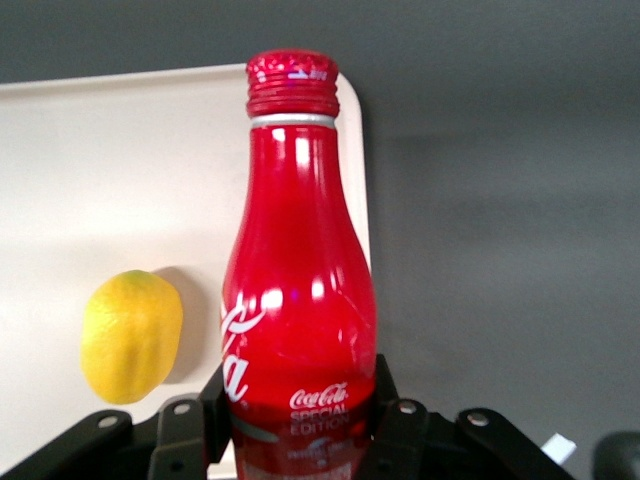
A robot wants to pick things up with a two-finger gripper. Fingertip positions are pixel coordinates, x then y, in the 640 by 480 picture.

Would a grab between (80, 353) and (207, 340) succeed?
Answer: Yes

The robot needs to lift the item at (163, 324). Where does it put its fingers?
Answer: [[69, 323], [212, 331]]

